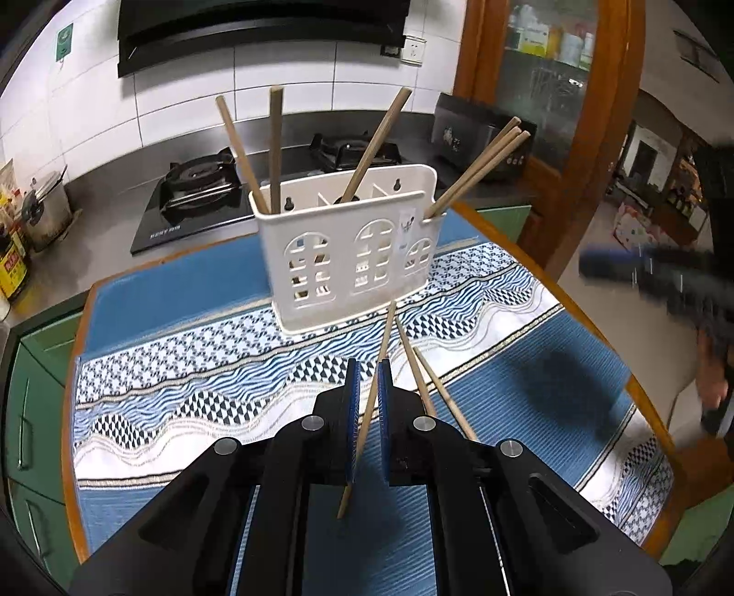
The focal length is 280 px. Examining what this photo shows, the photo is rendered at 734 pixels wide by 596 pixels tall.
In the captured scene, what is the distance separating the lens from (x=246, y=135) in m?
0.73

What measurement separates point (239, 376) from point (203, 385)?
0.135ft

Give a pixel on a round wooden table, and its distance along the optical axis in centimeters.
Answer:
(535, 366), 28.4 centimeters

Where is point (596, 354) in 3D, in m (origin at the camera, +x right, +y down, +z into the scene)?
(0.317, 0.081, 0.296)

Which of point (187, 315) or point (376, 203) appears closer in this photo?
point (376, 203)

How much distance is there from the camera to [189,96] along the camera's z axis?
56.1 cm

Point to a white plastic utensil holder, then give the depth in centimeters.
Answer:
[349, 257], 25.3 centimeters

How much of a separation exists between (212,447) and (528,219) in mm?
1044

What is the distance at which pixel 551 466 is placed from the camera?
201 mm

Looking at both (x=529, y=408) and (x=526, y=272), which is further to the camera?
(x=526, y=272)

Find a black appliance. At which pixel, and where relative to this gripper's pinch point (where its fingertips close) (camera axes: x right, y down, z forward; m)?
(477, 133), offset (0.298, -0.484, 0.516)

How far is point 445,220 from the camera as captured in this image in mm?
499

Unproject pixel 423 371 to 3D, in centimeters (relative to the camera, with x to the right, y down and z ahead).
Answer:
(5.4, 7.6, 27.6)

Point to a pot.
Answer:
[46,211]

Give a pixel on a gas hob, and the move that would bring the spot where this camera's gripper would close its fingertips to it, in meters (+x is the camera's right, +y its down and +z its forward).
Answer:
(197,193), offset (-0.400, -0.275, 0.409)

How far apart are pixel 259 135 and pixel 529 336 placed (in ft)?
2.96

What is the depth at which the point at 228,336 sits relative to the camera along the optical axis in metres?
0.28

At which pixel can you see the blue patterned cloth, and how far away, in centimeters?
(184, 358), 25.7 centimeters

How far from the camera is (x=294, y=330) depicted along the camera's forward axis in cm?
29.5

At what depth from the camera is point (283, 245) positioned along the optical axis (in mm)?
214

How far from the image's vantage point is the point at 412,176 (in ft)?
0.97

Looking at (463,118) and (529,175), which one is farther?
(529,175)

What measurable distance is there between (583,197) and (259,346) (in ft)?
3.21
